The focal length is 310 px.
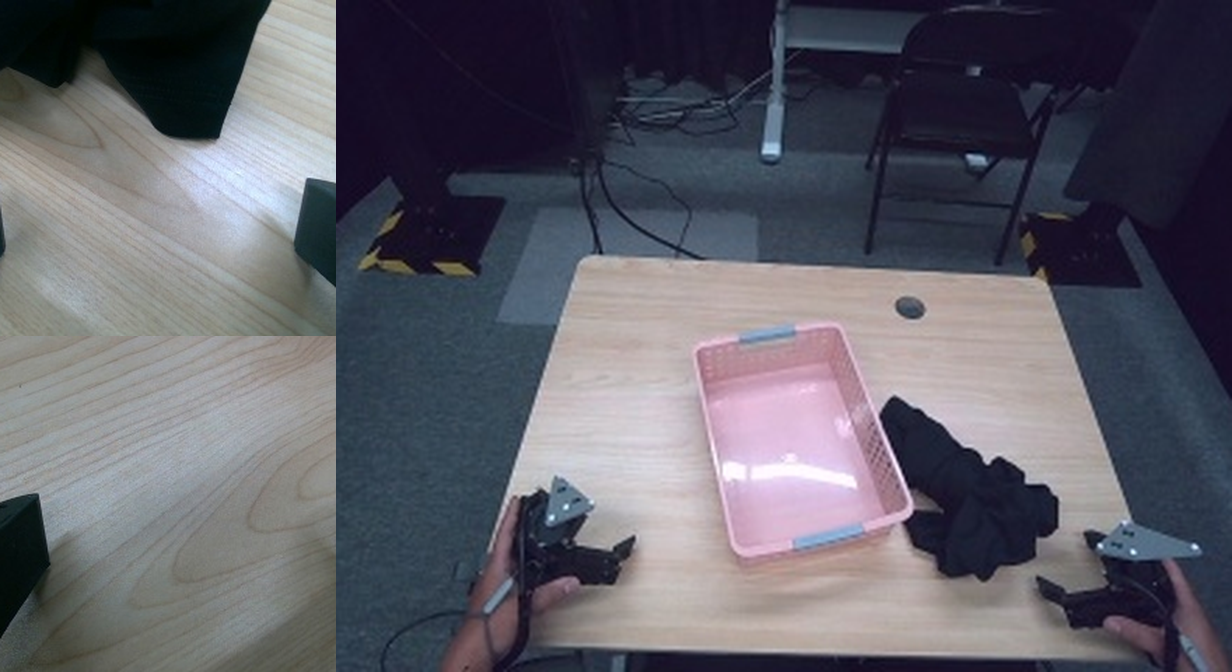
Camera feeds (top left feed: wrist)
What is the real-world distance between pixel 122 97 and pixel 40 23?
50 mm

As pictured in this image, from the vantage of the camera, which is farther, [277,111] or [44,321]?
[277,111]

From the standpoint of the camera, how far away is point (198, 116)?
107mm

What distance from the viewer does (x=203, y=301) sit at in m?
0.09

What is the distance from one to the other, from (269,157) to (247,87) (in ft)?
0.11

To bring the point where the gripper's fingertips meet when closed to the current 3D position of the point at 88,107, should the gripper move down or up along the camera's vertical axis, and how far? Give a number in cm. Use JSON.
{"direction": "up", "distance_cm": 3.0}

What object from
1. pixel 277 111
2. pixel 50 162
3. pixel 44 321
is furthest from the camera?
pixel 277 111

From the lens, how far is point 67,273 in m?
0.09

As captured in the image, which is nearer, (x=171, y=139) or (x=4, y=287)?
(x=4, y=287)

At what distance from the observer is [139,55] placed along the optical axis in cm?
9.5

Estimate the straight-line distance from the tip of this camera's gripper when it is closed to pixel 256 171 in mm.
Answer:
40

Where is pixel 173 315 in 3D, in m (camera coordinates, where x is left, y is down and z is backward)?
(-0.001, 0.043, -0.089)

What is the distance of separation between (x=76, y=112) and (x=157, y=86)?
3.5 cm

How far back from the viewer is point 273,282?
0.322 feet

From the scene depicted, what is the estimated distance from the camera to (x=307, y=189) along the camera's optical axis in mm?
86

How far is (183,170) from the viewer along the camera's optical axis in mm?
110

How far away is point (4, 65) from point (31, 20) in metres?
0.01

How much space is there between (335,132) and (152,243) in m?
0.08

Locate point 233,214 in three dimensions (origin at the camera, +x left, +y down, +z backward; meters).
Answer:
(-0.021, 0.016, -0.106)

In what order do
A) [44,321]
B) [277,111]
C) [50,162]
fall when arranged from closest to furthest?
1. [44,321]
2. [50,162]
3. [277,111]

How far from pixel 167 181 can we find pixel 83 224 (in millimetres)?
32

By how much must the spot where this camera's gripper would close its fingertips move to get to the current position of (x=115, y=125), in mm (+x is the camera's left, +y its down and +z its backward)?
(11, -23, -2)

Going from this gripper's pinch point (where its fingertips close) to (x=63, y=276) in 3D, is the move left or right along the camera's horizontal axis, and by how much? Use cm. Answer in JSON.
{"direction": "left", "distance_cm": 2.2}

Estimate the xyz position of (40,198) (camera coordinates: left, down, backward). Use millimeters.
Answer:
(43, 10, -97)

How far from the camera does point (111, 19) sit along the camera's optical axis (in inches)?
3.35

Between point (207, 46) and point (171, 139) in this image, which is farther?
point (171, 139)

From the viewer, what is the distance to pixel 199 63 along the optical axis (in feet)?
0.32
